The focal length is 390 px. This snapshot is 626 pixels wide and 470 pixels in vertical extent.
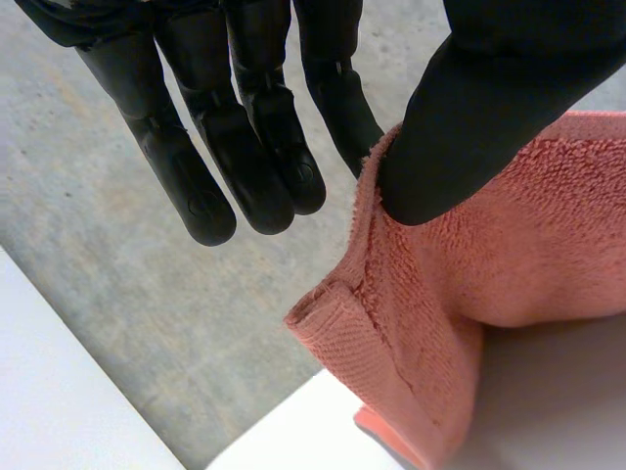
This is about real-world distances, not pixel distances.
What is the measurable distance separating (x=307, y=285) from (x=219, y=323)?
0.154 m

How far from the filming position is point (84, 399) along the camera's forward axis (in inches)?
20.99

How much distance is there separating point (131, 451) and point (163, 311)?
198 millimetres

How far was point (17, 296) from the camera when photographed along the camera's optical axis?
0.557 meters

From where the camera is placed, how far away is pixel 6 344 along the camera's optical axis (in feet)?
1.650

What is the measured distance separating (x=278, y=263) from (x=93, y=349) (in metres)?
0.317

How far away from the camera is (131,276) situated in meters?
0.603

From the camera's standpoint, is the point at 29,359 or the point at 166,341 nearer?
the point at 29,359

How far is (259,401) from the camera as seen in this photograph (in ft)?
2.034

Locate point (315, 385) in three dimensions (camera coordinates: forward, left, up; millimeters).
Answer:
(583, -2, -224)

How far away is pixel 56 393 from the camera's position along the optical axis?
1.670ft

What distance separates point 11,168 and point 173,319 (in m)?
0.341

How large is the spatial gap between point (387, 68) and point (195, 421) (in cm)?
66.1

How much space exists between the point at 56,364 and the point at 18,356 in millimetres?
48

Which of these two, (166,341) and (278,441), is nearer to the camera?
(278,441)

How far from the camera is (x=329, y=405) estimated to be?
48.8cm

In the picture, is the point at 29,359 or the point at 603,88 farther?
the point at 603,88

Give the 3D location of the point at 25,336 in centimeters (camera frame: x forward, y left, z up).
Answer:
(52.7, 39.9, -13.6)

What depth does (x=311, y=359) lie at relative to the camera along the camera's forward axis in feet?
2.068

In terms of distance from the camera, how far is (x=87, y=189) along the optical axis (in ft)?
1.963

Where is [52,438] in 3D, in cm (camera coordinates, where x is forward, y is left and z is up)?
(46.8, 32.2, -24.6)
